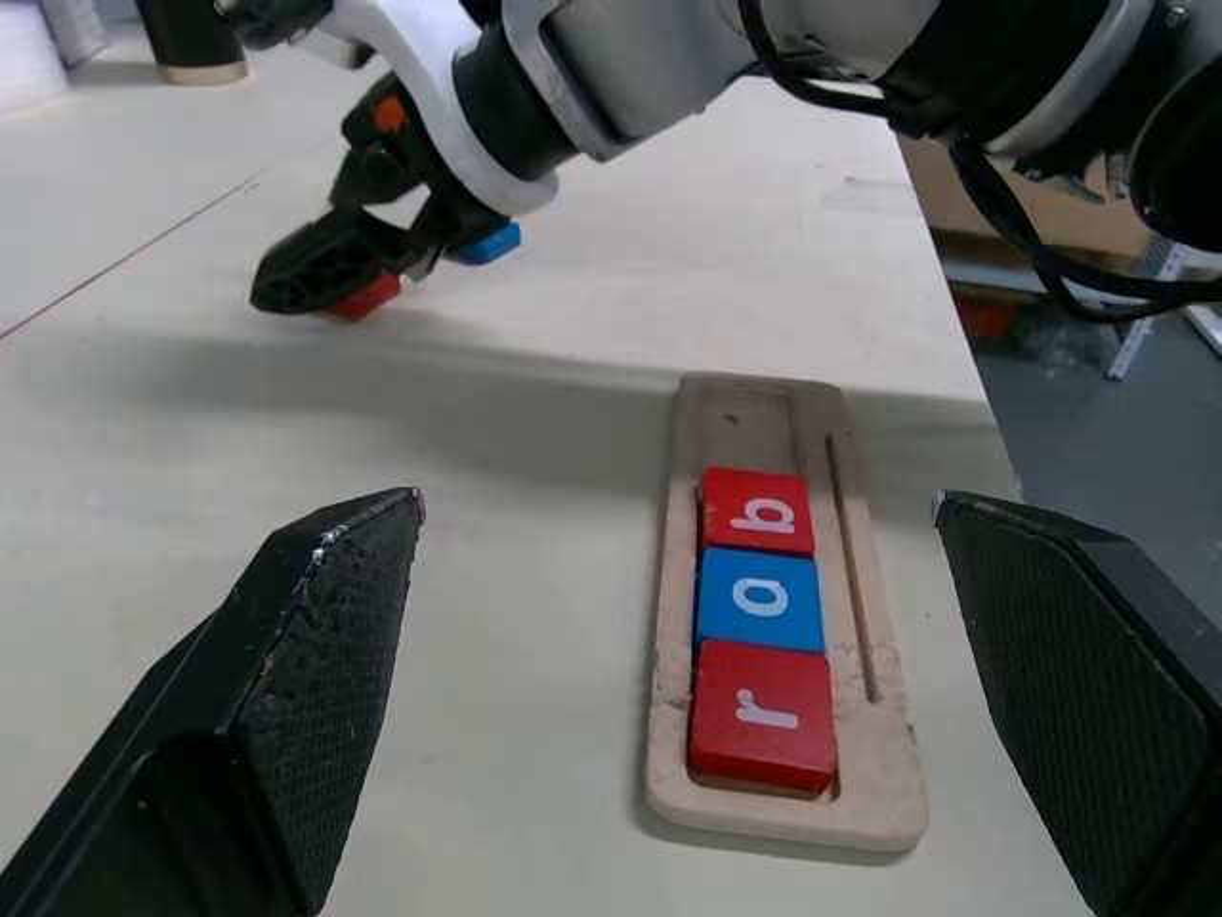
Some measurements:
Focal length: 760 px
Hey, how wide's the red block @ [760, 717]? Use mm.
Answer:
approximately 31 millimeters
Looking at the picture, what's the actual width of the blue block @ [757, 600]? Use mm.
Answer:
approximately 31 millimeters
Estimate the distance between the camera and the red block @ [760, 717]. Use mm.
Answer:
approximately 168 millimeters
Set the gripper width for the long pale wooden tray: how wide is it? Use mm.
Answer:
approximately 61 millimeters
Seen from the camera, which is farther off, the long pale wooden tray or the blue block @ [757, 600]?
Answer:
the long pale wooden tray
